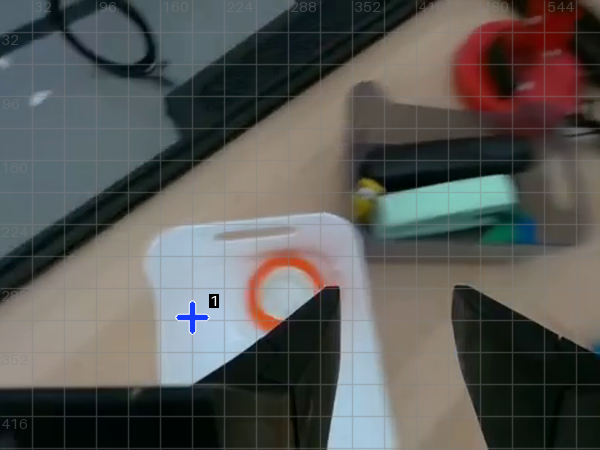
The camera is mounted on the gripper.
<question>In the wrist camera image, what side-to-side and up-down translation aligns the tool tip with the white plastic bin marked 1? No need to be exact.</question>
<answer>left 13 cm and down 11 cm</answer>
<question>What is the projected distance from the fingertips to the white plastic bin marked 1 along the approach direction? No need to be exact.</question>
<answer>16 cm</answer>
